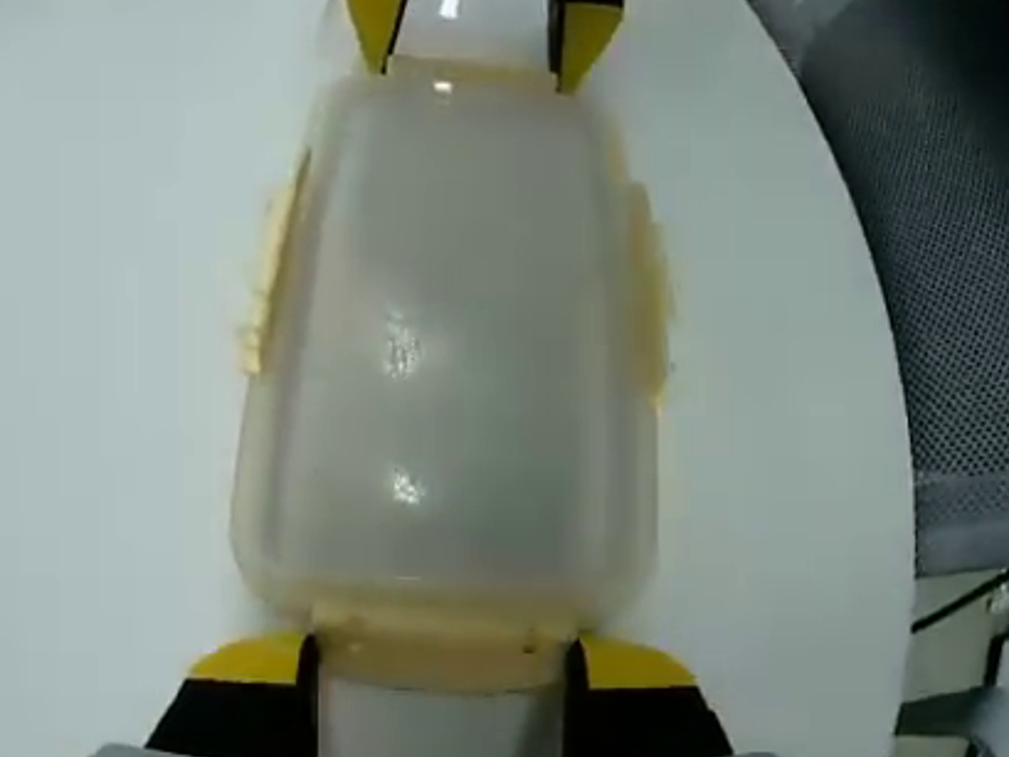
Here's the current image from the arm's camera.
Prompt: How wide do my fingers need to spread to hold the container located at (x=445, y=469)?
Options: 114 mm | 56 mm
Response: 114 mm

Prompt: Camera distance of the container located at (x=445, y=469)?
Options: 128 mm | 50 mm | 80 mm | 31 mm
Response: 128 mm

